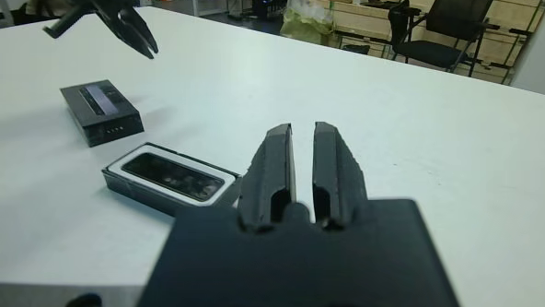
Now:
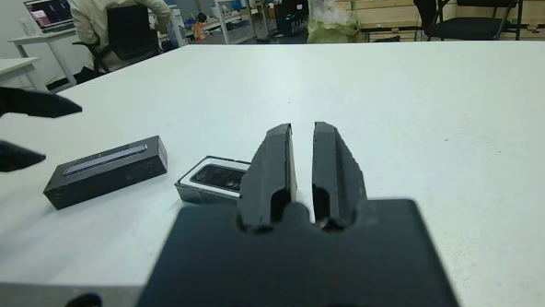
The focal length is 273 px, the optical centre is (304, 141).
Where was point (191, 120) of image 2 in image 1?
[137, 94]
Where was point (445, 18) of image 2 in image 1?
[412, 39]
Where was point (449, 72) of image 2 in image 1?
[412, 95]
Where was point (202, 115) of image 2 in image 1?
[150, 90]
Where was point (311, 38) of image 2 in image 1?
[285, 27]
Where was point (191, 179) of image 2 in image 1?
[123, 167]
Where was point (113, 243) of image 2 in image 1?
[15, 230]
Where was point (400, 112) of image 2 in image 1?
[361, 127]
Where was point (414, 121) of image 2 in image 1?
[373, 139]
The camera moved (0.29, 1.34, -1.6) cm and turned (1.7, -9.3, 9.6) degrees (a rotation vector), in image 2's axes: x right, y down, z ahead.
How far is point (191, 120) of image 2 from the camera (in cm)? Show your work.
In image 1: (137, 94)
Lens distortion: small
Corrected for the turn = (137, 94) rotated by (-1.7, 9.3, -9.6) degrees = (189, 128)
Disparity in y = 128 − 120 = 8 px, too small to triangulate
Depth by eye ≈ 41.9 cm
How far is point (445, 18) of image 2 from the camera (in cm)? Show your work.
In image 1: (412, 39)
Lens distortion: small
Corrected for the turn = (412, 39) rotated by (-1.7, 9.3, -9.6) degrees = (445, 19)
Disparity in y = 19 − 18 = 1 px, too small to triangulate
Depth by eye ≈ 220.6 cm
